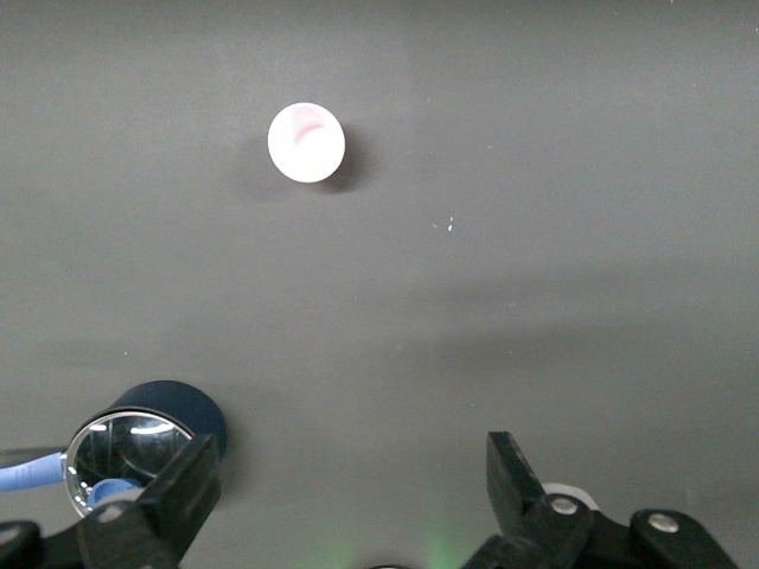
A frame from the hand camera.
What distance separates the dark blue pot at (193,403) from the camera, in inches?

Approximately 22.9 in.

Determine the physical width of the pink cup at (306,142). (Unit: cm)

Probably around 8.0 cm.

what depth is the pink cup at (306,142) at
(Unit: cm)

The pink cup at (306,142) sits about 50.3 cm away.

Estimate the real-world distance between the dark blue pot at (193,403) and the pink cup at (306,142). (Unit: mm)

About 353 mm, straight-line.

